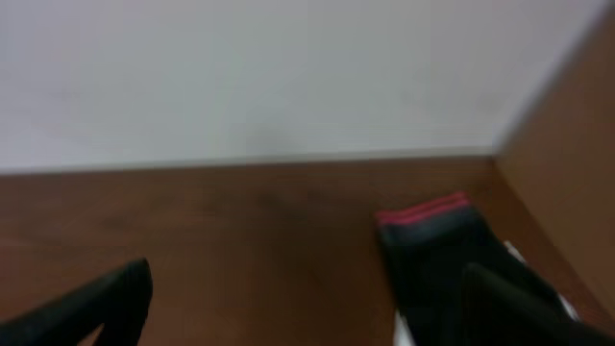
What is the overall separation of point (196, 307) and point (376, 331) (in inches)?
8.85

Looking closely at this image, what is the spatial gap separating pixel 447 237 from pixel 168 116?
43.4 centimetres

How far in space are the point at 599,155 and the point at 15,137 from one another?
813 mm

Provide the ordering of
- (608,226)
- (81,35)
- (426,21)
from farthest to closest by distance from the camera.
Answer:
(608,226) → (426,21) → (81,35)

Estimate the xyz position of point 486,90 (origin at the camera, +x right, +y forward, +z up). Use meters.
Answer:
(0.303, 0.515, 0.135)

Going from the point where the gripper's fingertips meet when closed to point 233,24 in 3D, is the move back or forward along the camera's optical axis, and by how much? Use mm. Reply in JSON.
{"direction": "forward", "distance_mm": 265}

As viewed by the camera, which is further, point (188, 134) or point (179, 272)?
point (188, 134)

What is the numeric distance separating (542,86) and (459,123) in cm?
13.7

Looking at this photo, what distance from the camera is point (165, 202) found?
0.474 meters

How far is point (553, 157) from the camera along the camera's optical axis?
50.8 cm

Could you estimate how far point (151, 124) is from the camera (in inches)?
17.22

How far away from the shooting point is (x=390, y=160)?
23.43 inches

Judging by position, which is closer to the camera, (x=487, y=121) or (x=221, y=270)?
(x=221, y=270)

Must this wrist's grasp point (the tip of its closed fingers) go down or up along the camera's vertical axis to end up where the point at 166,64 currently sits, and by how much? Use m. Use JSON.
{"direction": "up", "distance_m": 0.165}

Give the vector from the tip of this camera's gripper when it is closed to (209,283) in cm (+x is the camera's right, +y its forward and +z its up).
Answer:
(-12.2, 30.8, -10.9)

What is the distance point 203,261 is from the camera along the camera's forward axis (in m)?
0.420

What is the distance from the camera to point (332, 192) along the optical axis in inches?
20.72

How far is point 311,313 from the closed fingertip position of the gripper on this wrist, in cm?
33.1

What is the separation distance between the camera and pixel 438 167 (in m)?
0.597

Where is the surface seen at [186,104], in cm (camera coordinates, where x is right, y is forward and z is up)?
(-16.1, 42.4, 9.2)

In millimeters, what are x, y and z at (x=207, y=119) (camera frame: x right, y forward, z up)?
(-141, 450, 75)

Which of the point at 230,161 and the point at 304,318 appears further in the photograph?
the point at 230,161

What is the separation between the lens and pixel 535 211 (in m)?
0.539

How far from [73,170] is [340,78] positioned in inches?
16.96

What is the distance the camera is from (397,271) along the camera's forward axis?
1.400ft

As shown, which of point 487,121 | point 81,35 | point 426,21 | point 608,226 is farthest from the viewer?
point 487,121

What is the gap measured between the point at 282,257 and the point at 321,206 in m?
0.109
